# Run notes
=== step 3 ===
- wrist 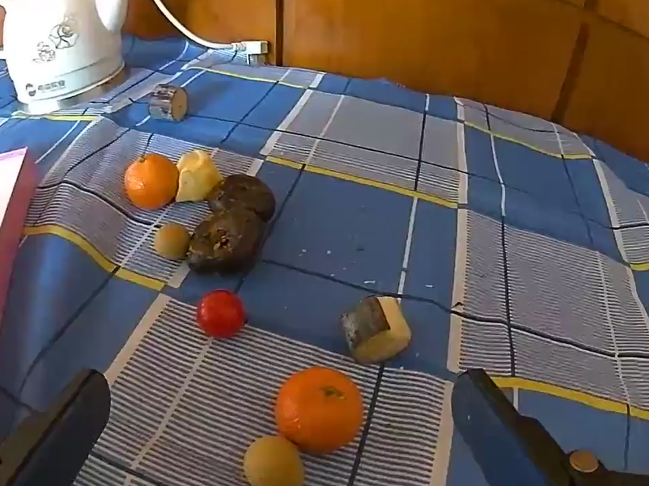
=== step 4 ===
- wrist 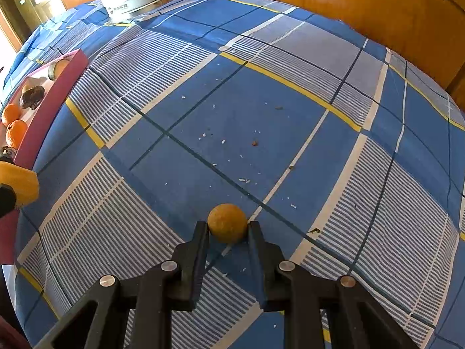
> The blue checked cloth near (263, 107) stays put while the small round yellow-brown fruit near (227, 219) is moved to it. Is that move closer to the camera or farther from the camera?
Farther
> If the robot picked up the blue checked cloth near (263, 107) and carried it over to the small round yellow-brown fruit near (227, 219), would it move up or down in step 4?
Down
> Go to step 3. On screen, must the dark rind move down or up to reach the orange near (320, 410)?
Down
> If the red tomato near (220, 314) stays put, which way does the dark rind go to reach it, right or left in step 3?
Left
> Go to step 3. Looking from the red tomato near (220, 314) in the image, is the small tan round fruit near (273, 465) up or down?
Down
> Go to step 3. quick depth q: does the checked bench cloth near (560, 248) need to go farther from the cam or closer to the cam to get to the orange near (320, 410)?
Closer
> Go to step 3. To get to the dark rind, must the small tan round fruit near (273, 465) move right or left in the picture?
Right
